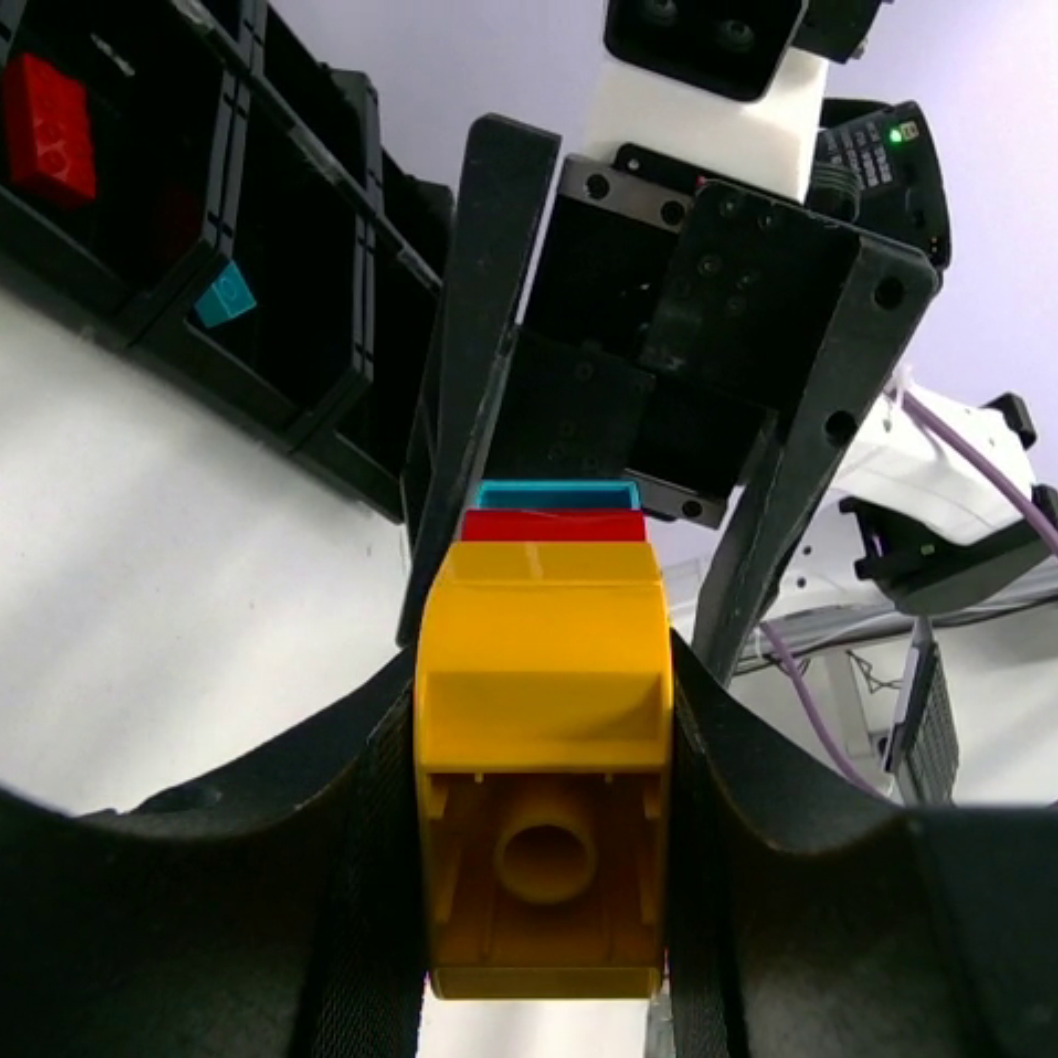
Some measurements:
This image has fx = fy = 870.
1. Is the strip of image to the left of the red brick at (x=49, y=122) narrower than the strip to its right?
yes
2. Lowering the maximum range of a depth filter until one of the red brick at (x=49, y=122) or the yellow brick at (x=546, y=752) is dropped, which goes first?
the red brick
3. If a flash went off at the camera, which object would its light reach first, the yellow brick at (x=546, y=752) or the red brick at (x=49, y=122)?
the yellow brick
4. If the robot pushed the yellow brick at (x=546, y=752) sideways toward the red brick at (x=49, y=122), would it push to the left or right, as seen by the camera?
left
